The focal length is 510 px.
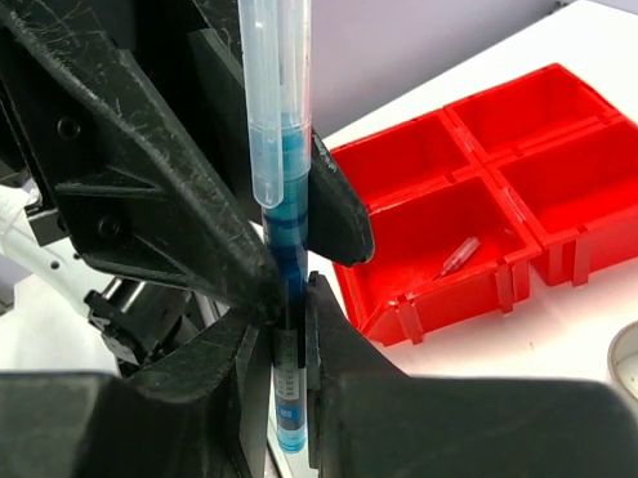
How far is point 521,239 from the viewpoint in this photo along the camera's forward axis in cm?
43.7

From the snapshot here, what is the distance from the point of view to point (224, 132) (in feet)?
0.46

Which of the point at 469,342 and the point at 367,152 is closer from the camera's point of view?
the point at 469,342

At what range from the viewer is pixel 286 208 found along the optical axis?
11.2 cm

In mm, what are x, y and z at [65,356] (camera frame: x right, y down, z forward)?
(-312, 144, 618)

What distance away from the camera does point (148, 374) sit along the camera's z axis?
76 millimetres

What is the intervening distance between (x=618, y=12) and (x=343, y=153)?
487mm

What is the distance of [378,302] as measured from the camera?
52.6cm

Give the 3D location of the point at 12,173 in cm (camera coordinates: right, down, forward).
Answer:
(-15.2, -3.2, 24.5)

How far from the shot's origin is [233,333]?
9.7cm

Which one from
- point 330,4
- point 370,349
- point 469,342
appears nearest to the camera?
point 370,349

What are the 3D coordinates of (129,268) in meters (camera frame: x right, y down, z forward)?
(-0.050, 0.008, 0.133)

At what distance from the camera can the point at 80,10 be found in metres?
0.11

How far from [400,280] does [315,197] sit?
0.43 metres

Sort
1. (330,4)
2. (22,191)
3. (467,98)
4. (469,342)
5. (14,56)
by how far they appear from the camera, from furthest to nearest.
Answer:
(330,4)
(467,98)
(469,342)
(22,191)
(14,56)

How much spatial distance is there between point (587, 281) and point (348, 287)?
0.22m

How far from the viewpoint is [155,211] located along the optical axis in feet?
0.39

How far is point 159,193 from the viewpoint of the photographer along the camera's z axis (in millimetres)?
111

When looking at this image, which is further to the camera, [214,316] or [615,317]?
[214,316]

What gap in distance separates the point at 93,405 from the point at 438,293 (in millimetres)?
420

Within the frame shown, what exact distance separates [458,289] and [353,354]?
1.207 feet

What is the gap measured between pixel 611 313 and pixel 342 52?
0.50m

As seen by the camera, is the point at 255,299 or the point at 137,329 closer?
the point at 255,299
